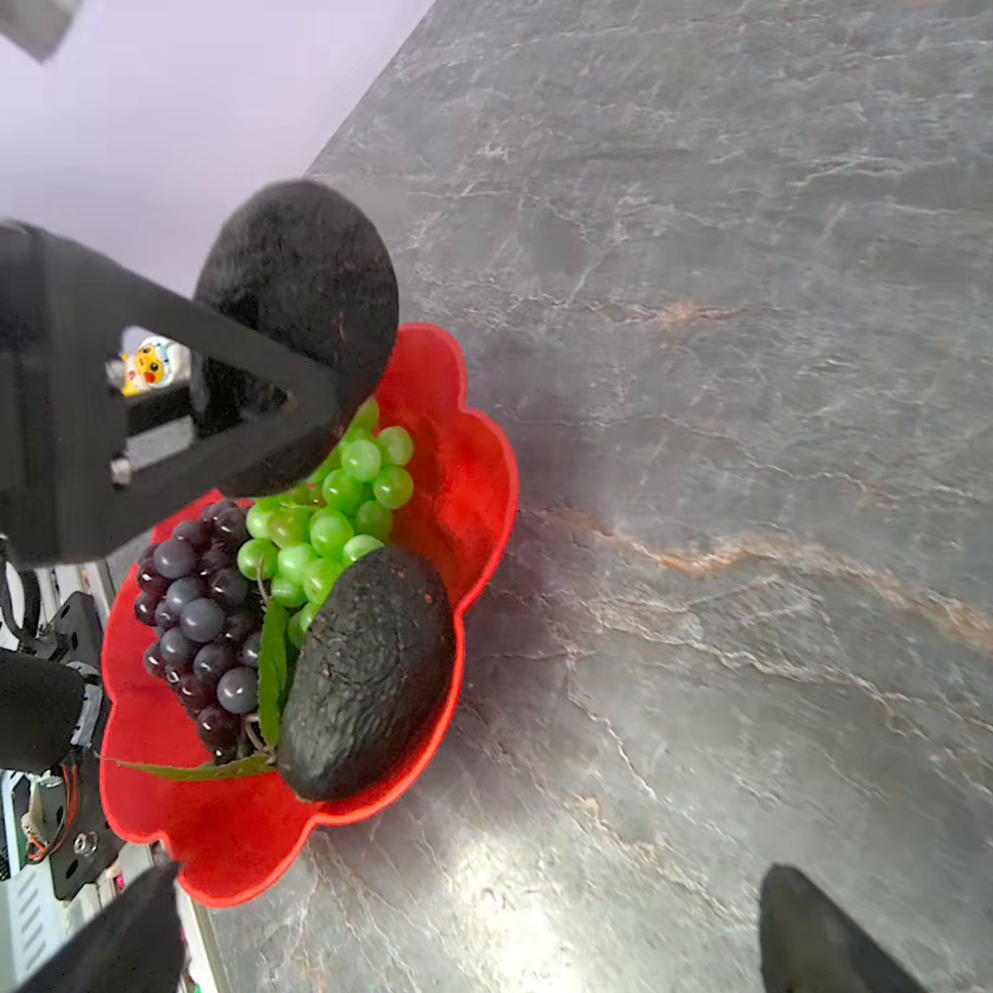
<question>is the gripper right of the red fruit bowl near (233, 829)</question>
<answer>Yep</answer>
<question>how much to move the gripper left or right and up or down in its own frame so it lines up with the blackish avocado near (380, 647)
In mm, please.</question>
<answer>Move the gripper 27 mm left and 54 mm down.</answer>
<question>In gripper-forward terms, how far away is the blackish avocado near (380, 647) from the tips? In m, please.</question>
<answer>0.129 m ahead.</answer>
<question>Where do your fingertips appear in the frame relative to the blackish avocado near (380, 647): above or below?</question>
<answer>In the frame, the fingertips are below the blackish avocado near (380, 647).</answer>
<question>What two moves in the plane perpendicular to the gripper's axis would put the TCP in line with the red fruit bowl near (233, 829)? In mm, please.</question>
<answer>Aligning the claw with the red fruit bowl near (233, 829) in gripper coordinates takes 96 mm left and 151 mm down.</answer>
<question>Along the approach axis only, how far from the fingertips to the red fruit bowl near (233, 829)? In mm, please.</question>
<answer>Close to 140 mm.</answer>
